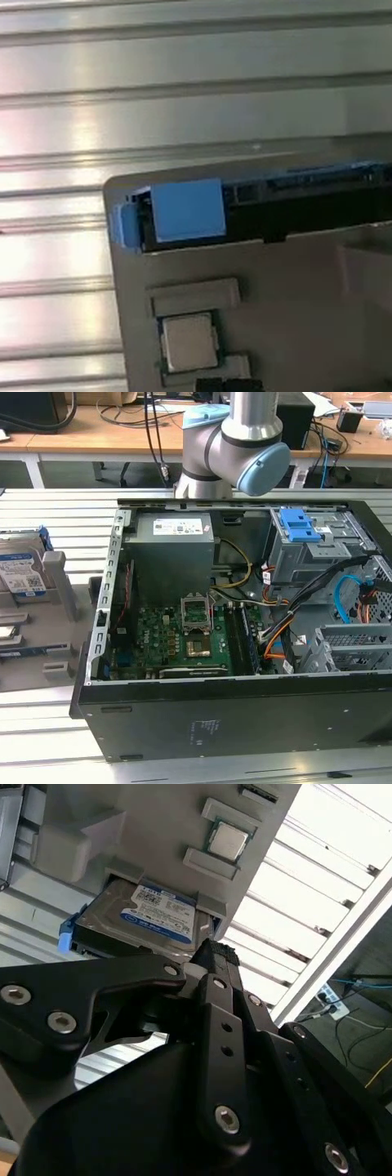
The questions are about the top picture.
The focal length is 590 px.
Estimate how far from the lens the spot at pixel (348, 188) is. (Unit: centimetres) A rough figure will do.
23 centimetres
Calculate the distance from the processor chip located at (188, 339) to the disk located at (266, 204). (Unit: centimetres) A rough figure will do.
16 centimetres
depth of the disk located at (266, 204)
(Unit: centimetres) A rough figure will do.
22 centimetres
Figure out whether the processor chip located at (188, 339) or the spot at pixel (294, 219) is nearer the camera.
The spot at pixel (294, 219)
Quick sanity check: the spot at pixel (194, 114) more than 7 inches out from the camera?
Yes
